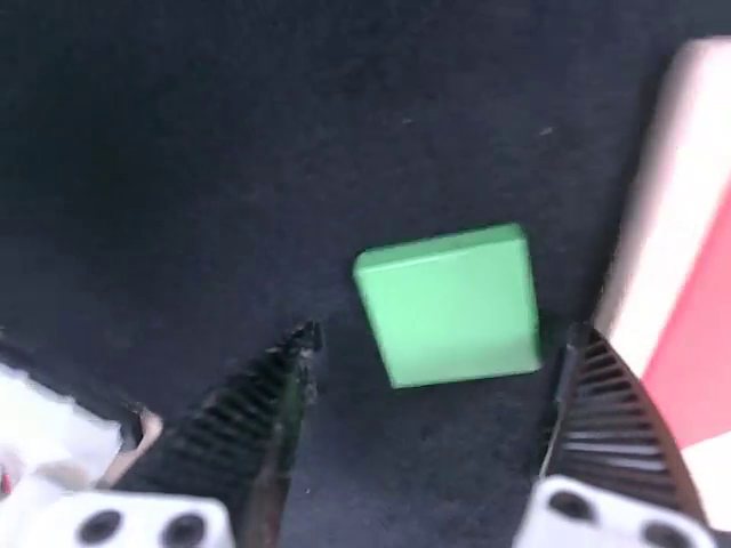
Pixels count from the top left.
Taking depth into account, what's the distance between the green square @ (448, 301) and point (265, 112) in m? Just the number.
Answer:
0.057
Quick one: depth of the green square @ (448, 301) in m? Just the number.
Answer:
0.115
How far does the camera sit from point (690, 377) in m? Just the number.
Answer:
0.127
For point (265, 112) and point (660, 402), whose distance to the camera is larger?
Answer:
point (660, 402)
